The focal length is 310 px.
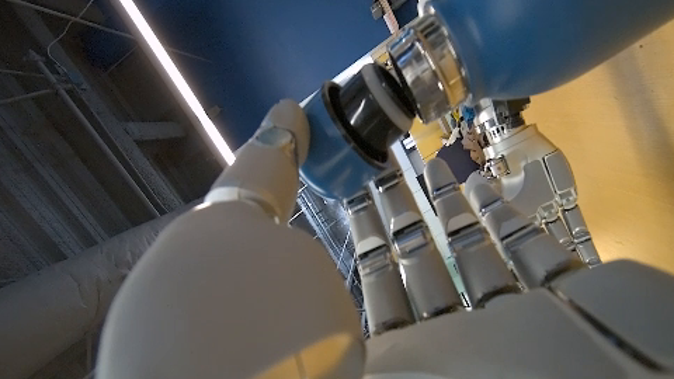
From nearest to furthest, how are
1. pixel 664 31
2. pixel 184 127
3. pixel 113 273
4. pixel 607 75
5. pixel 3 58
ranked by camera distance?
pixel 664 31, pixel 607 75, pixel 113 273, pixel 3 58, pixel 184 127

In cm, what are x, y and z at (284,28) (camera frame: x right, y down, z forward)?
(-56.8, -162.4, 376.9)

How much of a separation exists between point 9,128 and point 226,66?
6.538ft

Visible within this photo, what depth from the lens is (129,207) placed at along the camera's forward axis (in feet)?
9.583

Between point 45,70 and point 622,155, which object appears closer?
point 622,155

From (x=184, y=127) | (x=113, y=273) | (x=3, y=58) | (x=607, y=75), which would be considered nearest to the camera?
(x=607, y=75)

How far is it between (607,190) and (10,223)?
10.322 ft

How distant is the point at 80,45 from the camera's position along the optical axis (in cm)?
320.5

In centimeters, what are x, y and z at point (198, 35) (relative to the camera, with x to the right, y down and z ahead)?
(-155.5, -157.9, 391.2)

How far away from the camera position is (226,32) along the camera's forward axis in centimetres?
387.6

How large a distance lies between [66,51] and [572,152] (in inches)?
151.64

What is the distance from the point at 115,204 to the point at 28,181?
562 mm

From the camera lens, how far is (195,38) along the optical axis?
392.0 cm

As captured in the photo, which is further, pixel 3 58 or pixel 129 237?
pixel 3 58

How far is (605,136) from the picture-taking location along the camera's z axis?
423mm

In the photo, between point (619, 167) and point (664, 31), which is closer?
point (664, 31)

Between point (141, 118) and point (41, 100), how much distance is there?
829 mm

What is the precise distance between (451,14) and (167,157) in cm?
400.4

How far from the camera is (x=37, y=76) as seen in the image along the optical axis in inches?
107.21

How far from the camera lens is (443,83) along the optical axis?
12.4 cm

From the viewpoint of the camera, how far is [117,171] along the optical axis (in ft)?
9.459

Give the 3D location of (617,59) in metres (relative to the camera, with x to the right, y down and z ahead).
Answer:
(0.323, -0.136, 0.354)

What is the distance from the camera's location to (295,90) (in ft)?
12.608
